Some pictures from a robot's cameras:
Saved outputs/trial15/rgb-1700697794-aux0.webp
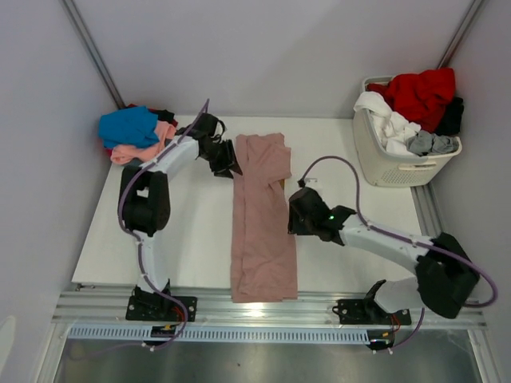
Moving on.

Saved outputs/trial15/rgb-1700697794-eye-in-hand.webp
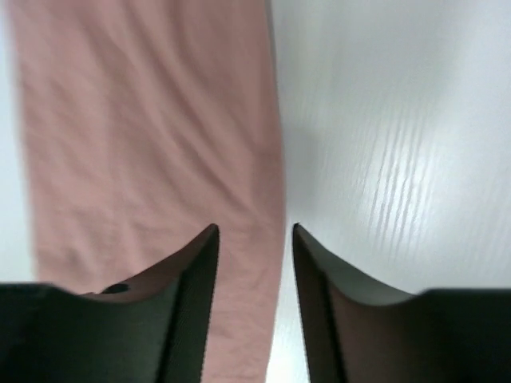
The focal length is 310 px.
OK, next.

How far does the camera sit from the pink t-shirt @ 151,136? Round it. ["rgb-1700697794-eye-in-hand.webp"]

8 inches.

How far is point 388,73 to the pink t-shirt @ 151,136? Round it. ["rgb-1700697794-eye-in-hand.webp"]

6 inches.

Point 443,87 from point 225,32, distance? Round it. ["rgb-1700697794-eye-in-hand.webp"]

5 inches.

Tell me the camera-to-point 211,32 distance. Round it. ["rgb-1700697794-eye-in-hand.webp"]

7 inches.

